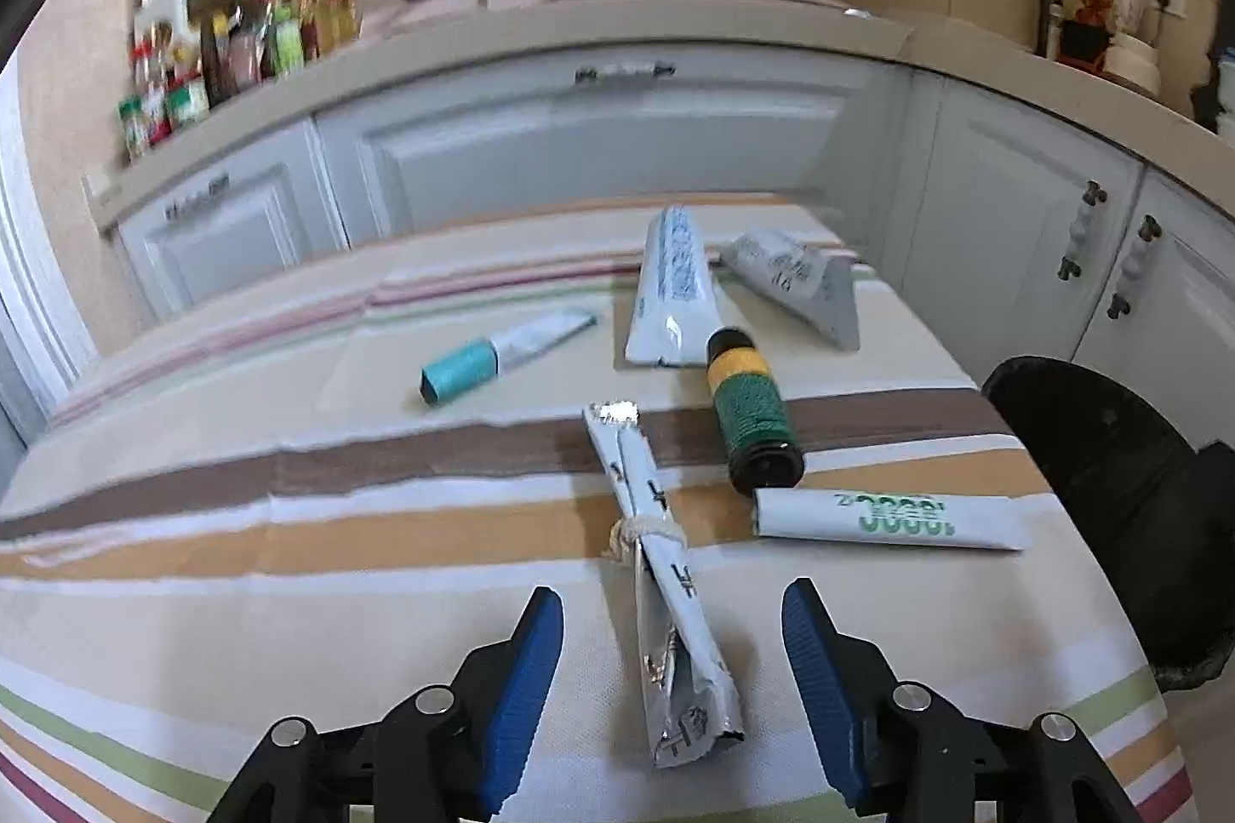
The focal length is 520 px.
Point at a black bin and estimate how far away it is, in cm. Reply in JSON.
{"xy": [1117, 493], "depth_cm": 34.2}
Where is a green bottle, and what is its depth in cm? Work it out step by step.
Position in the image: (749, 417)
Endpoints: (718, 417), (784, 402)
Size in pixels = sqrt((784 - 718)^2 + (417 - 402)^2) = 68 px
True size ≈ 2.2 cm
Distance from the camera = focal length * true size / size in pixels = 520 * 2.2 / 68 = 16.8 cm
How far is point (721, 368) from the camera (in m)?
0.179
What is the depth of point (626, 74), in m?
0.487
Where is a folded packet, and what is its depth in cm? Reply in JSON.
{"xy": [791, 272], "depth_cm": 22.0}
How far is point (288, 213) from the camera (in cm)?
48.9
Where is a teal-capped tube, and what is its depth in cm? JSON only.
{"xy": [493, 364], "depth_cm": 20.2}
